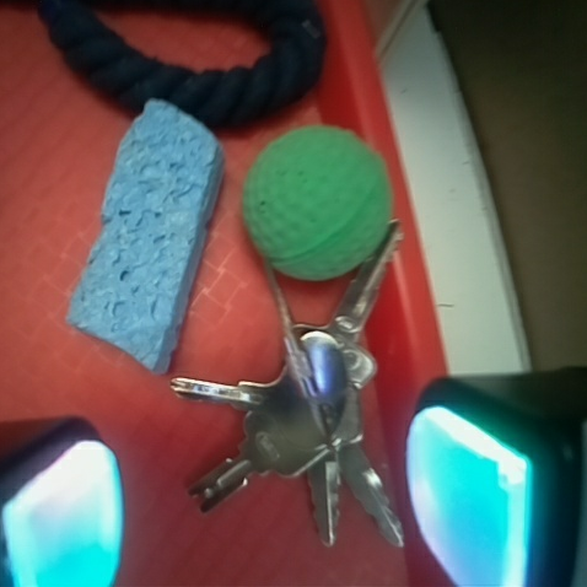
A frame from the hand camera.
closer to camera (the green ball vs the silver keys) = The green ball
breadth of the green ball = 3.8 centimetres
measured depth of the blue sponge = 10.4 centimetres
